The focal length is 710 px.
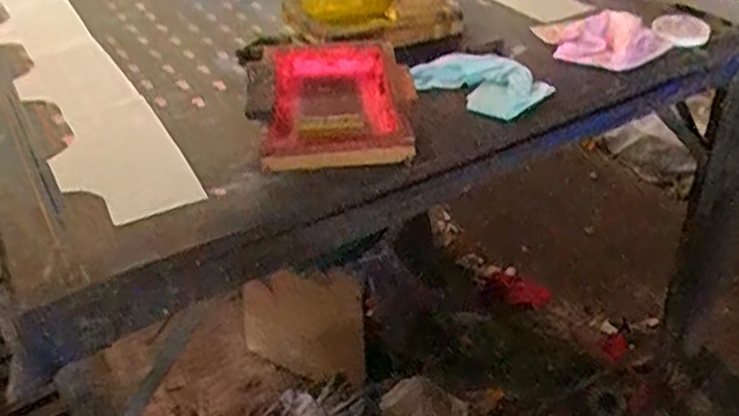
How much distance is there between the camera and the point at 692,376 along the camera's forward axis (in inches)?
73.98

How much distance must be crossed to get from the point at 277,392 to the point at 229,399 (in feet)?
0.441

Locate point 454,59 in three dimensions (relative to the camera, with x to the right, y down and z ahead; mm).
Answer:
(147, -257, 1220)

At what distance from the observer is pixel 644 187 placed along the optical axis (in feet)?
9.040

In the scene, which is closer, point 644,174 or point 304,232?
point 304,232

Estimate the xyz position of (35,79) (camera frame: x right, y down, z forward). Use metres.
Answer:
(-0.645, -0.249, 1.363)

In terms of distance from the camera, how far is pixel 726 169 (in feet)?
4.981

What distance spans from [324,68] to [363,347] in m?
0.972

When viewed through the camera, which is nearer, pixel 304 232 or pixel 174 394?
pixel 304 232

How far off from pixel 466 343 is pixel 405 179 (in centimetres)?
97.2

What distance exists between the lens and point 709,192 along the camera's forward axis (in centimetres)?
153.6

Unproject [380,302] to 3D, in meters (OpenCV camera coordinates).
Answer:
(0.028, 0.253, 1.882)

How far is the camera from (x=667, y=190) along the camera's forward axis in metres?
2.730

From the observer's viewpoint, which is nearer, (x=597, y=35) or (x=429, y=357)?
(x=597, y=35)

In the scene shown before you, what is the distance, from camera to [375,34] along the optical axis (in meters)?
1.370

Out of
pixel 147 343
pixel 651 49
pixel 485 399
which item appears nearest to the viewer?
pixel 147 343

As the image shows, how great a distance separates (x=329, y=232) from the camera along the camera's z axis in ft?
3.179

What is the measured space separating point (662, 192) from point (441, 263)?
125.8 cm

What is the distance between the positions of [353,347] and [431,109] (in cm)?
103.1

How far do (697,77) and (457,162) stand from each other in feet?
1.790

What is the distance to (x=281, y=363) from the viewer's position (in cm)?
203.9

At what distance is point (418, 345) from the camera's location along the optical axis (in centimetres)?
190.3

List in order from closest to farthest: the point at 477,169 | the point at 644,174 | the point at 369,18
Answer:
the point at 477,169 → the point at 369,18 → the point at 644,174
